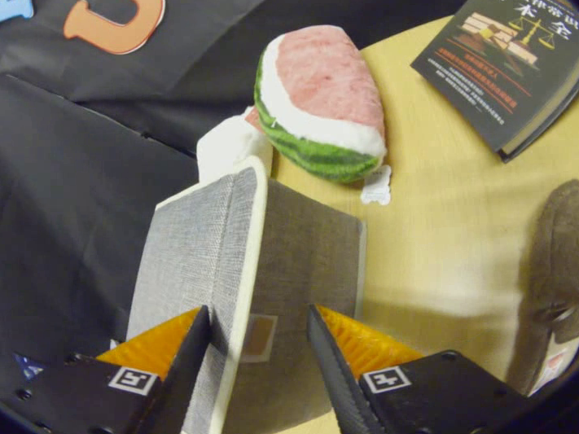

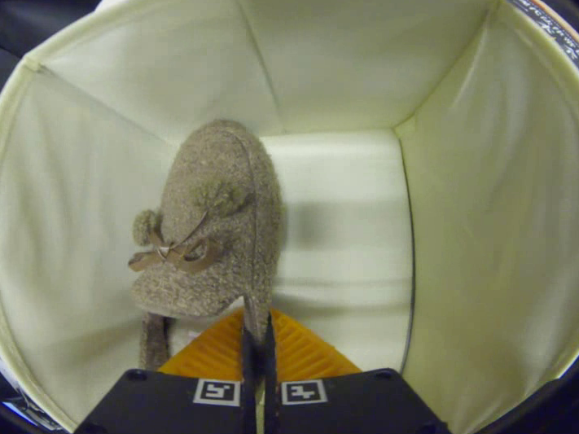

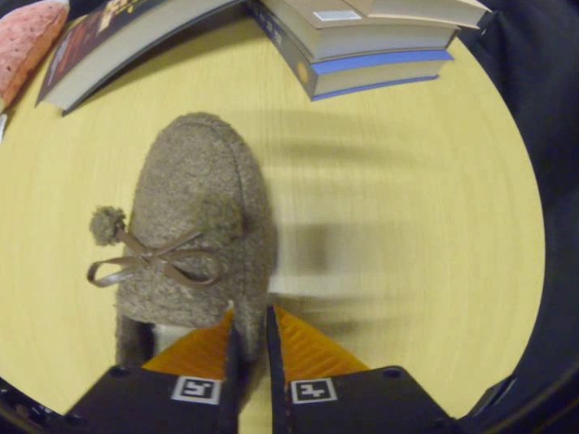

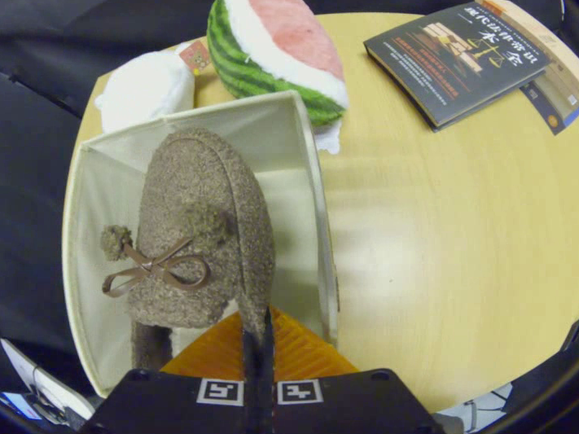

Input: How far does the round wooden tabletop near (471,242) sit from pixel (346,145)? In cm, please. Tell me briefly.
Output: It comes to 20.9 cm.
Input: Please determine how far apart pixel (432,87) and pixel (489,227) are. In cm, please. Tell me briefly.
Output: 21.0 cm
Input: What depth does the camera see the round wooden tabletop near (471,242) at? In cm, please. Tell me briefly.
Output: Estimated at 25.7 cm.
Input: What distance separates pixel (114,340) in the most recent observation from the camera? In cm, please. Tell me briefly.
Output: 17.6 cm or so.
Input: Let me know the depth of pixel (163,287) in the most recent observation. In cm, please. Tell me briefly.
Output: Approximately 11.4 cm.
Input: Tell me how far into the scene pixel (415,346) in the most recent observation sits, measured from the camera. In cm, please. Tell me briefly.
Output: 24.5 cm or so.
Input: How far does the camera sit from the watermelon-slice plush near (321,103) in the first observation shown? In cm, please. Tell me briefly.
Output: Somewhere near 23.9 cm.
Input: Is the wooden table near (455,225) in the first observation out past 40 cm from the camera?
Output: No.
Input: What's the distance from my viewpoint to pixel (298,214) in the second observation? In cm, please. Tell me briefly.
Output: Depth: 19.0 cm.
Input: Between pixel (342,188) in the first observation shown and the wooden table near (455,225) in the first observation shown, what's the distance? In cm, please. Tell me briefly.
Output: About 15.7 cm apart.
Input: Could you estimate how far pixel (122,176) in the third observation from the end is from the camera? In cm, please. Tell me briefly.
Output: About 13.5 cm from the camera.
